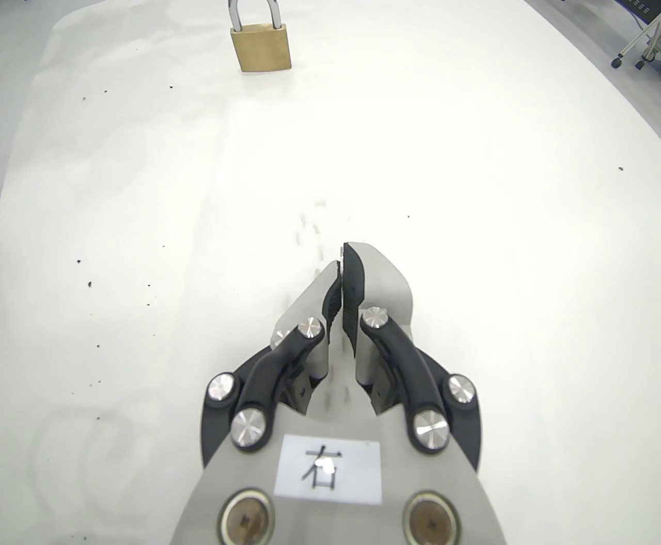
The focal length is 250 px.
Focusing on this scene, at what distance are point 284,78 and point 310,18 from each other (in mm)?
103

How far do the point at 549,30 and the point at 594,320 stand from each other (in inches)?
13.26

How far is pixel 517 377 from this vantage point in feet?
0.408

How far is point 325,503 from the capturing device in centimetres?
4.5

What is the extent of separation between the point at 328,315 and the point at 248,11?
0.345m

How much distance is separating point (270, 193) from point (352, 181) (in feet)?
0.183

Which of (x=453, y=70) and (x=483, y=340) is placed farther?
(x=453, y=70)

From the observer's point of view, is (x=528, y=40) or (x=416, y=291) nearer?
(x=416, y=291)

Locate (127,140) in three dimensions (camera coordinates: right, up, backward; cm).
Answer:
(-16.6, 9.5, -18.5)

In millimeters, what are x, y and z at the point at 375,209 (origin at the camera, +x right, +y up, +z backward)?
(26, 33, -159)

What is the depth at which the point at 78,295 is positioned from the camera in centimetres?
14.0

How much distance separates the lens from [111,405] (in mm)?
119

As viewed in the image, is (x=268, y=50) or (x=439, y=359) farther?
(x=268, y=50)

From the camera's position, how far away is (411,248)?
0.491ft

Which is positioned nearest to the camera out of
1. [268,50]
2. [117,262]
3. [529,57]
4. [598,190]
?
[117,262]

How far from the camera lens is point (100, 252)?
0.150 meters

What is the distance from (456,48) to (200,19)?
0.275 meters

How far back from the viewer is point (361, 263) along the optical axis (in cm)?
10.9

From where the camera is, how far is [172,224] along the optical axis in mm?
156

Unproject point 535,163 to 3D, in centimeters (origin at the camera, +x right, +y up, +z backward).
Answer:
(14.8, 7.1, -17.6)

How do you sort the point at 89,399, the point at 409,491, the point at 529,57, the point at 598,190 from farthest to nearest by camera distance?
the point at 529,57
the point at 598,190
the point at 89,399
the point at 409,491

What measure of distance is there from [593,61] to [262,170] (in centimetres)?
36.8

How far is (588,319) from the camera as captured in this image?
0.443 ft
